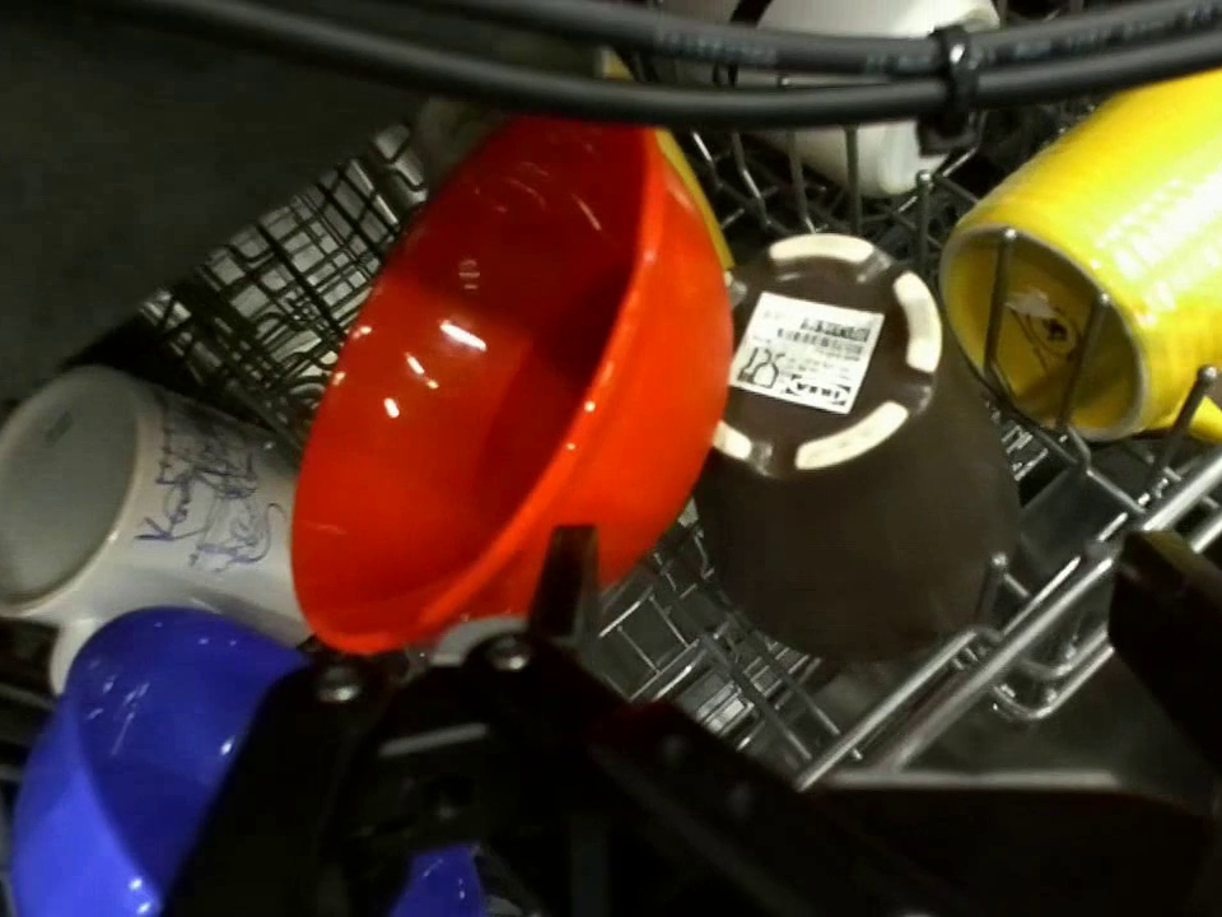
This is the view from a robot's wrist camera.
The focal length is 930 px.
[request] Across, is the dark brown cup bigger than 1.5 inches? Write 1 for yes and 0 for no.
[reply] 1
[request] Depth to the dark brown cup, please. Measure in inches.
[reply] around 8.8 inches
[request] What's the as-the-crow-flies distance from the yellow mug near x=1218, y=217 to the red bowl near x=505, y=371 (inches)?
[reply] around 7.8 inches
[request] Roughly how far is the blue bowl near x=155, y=752 from the dark brown cup near x=875, y=549 in the actual scene (inches)?
[reply] around 6.7 inches
[request] Please tell me how long the dark brown cup is. Measure in inches.
[reply] around 4.6 inches
